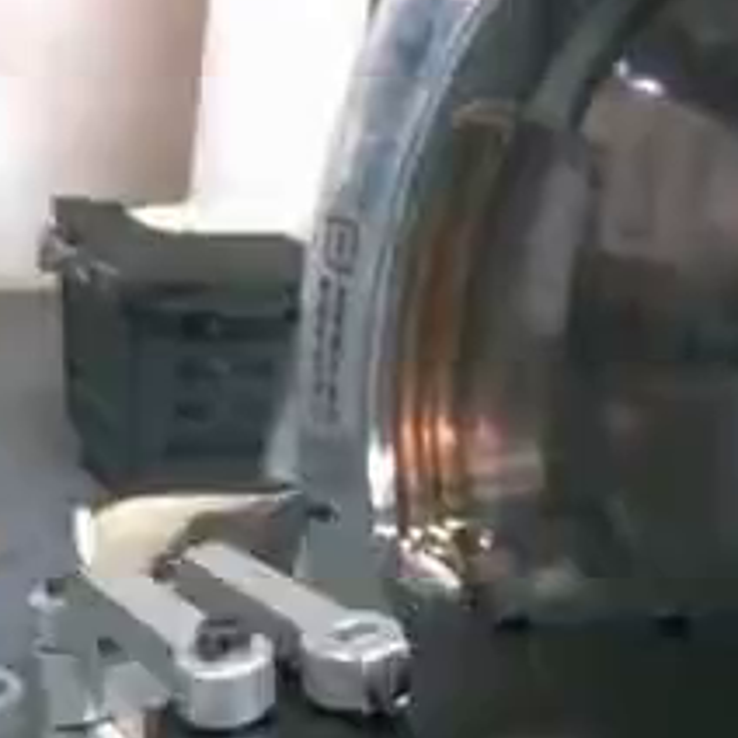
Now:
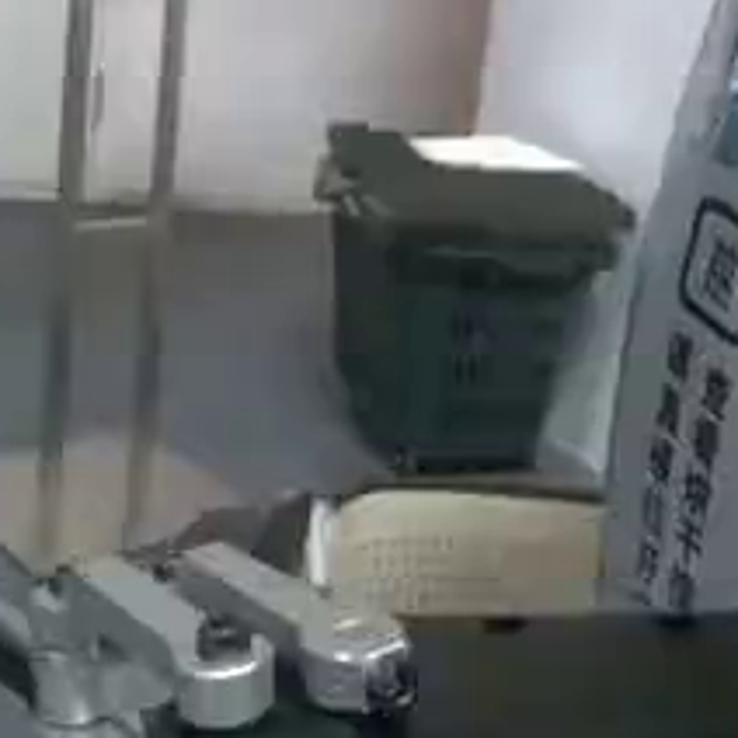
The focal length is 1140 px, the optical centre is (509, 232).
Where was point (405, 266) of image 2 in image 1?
[133, 319]
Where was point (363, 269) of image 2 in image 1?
[93, 327]
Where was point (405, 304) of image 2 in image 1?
[137, 355]
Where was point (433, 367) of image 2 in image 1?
[165, 410]
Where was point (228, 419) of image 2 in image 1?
out of view
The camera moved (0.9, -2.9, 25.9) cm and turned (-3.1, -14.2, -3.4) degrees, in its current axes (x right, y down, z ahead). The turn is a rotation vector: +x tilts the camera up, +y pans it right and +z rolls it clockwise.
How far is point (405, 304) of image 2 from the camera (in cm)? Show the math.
In image 1: (137, 355)
Lens distortion: small
Corrected for the turn = (137, 355) rotated by (3.1, 14.2, 3.4) degrees = (428, 275)
Parallax in y = 275 - 304 = -29 px
Pixels from centre = 275 - 232 = 43 px
Depth = (focal length * move down - pixels from centre * move ahead) / parallax = (1140 * (-2.9) - 43 * 25.9) / (-29) = (-3306 - 1113.7) / (-29) = -4419.7 / (-29) = 152.4 cm
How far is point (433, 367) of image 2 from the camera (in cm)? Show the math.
In image 1: (165, 410)
Lens distortion: small
Corrected for the turn = (165, 410) rotated by (3.1, 14.2, 3.4) degrees = (451, 329)
Parallax in y = 329 - 367 = -38 px
Pixels from centre = 329 - 232 = 97 px
Depth = (focal length * move down - pixels from centre * move ahead) / parallax = (1140 * (-2.9) - 97 * 25.9) / (-38) = (-3306 - 2512.3) / (-38) = -5818.3 / (-38) = 153.1 cm
